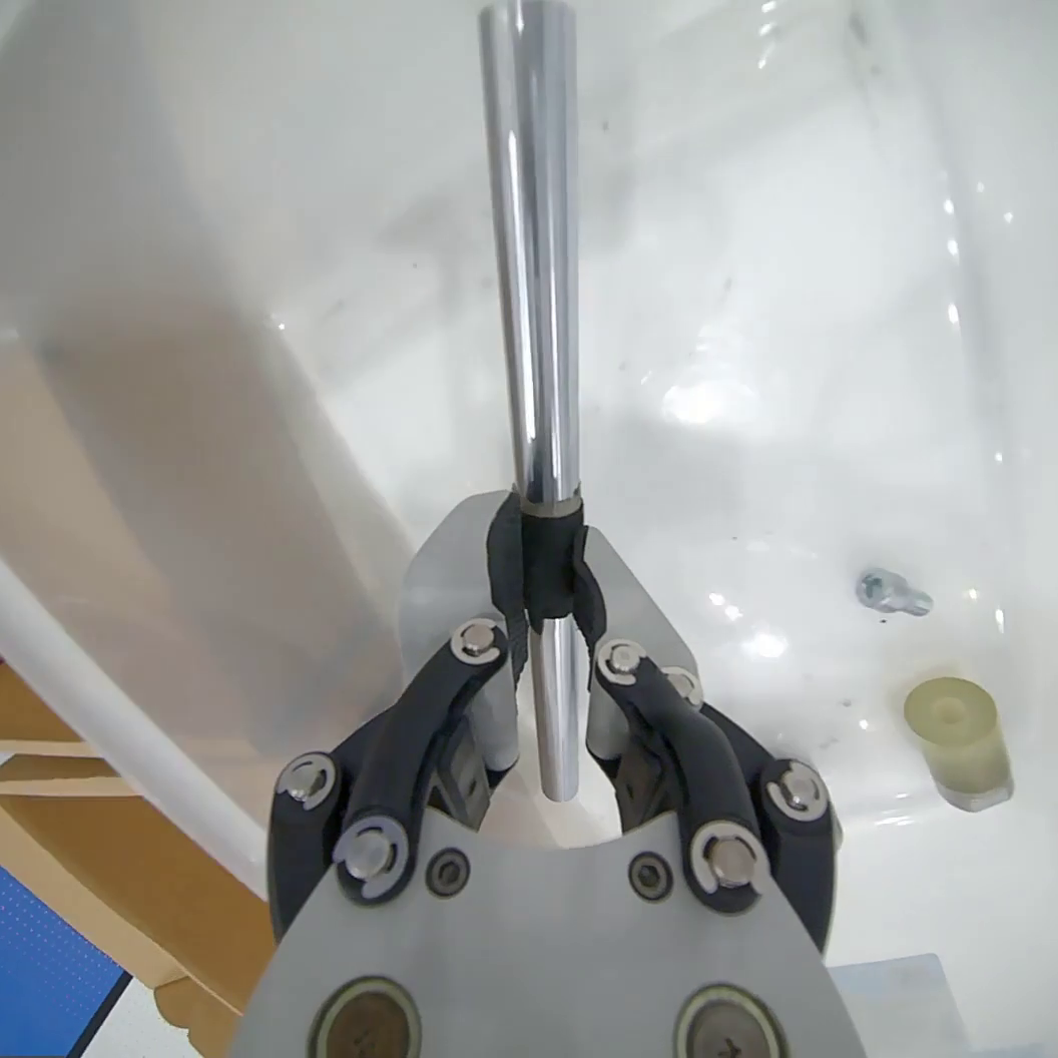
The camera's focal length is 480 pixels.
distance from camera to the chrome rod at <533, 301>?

around 3.5 in

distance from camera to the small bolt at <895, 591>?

around 5.7 in

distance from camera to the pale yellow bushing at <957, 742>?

around 6.0 in

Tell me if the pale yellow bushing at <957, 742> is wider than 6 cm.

no

